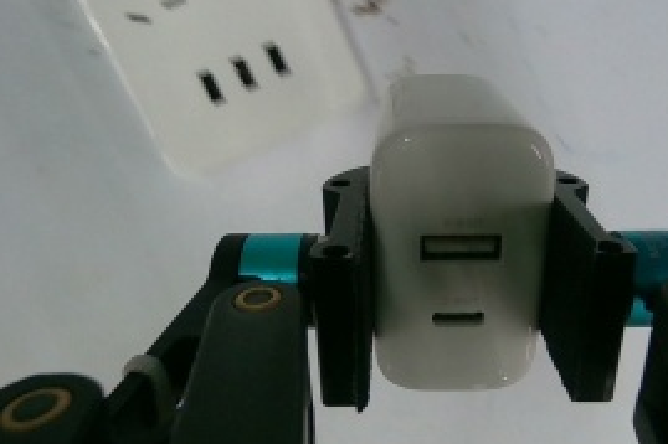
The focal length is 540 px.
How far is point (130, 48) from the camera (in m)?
0.21
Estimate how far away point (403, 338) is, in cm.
10.5
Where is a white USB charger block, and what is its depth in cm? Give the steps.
Location: (458, 298)
Opposite edges: (376, 233), (547, 233)
Apparent span = 547 - 376 = 171 px
Actual span ≈ 3.1 cm
Distance = focal length * actual span / apparent span = 540 * 3.1 / 171 = 9.8 cm
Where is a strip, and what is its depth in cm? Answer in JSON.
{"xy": [207, 28], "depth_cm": 20.9}
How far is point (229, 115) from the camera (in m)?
0.22
